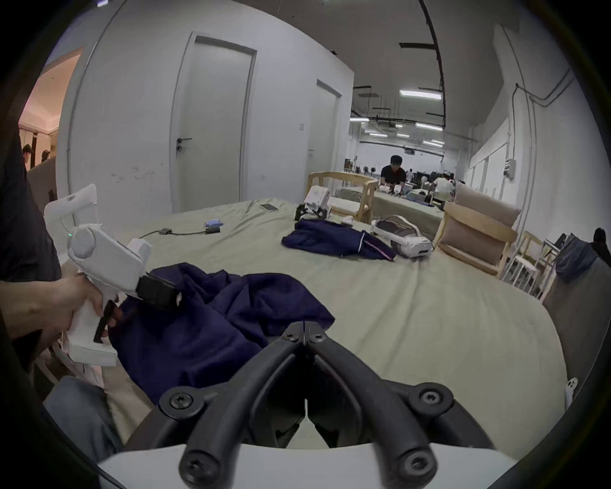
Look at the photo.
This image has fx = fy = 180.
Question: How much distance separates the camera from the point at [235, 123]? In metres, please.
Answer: 1.71

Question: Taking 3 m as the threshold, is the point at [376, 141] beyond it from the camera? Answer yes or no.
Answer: Yes

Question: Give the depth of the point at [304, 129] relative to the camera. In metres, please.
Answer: 2.46

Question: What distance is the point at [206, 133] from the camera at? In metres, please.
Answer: 1.53

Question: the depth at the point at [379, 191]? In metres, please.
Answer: 2.61

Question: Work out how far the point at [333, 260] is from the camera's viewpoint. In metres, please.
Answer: 0.56

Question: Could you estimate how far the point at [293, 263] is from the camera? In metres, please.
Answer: 0.52

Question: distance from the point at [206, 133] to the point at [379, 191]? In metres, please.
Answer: 2.51

